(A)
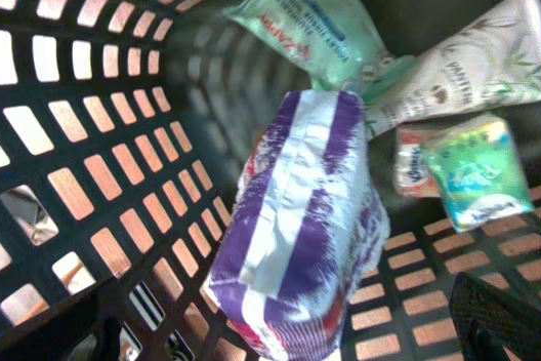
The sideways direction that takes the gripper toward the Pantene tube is right.
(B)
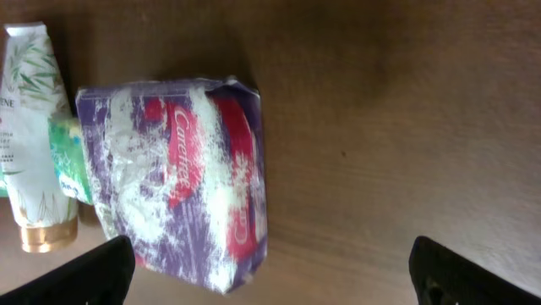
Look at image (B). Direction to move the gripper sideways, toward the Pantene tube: left.
